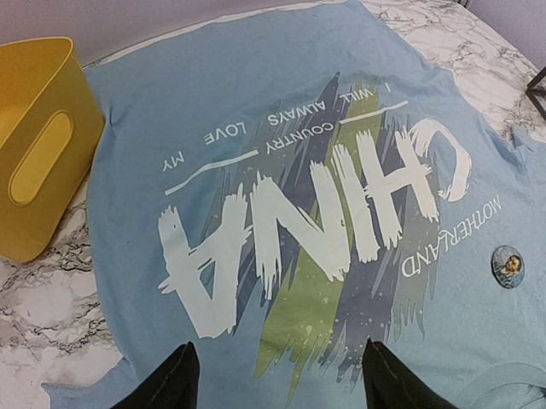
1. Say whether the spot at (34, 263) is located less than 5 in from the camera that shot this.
no
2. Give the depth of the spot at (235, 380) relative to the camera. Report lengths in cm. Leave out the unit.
17.9
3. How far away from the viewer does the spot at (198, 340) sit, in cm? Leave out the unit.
19.1
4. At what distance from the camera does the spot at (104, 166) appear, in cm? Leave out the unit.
25.1
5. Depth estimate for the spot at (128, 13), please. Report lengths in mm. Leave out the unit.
333
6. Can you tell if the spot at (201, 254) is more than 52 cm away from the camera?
no
